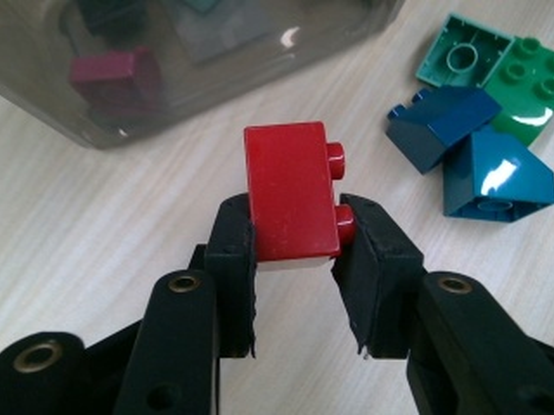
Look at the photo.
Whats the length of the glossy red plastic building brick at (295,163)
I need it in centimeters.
Looks like 3.3 cm.
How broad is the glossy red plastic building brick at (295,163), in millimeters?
About 20 mm, judging by the image.
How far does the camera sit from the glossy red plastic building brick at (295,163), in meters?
That's 0.093 m.
